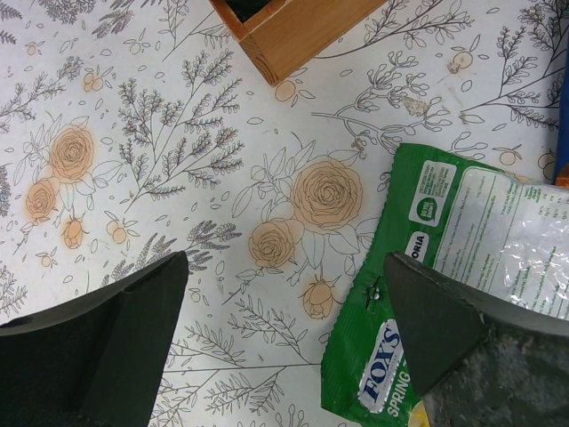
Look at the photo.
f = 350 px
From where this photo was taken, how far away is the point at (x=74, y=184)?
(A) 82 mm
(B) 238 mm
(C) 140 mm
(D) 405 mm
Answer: B
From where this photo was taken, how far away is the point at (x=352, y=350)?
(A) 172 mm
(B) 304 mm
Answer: A
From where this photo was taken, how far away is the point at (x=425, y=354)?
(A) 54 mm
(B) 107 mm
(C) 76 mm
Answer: B
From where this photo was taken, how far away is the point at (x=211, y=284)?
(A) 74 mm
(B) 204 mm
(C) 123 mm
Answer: B
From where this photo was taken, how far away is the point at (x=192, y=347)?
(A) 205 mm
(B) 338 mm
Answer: A
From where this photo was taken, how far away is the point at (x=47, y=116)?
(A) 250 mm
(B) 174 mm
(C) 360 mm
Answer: A
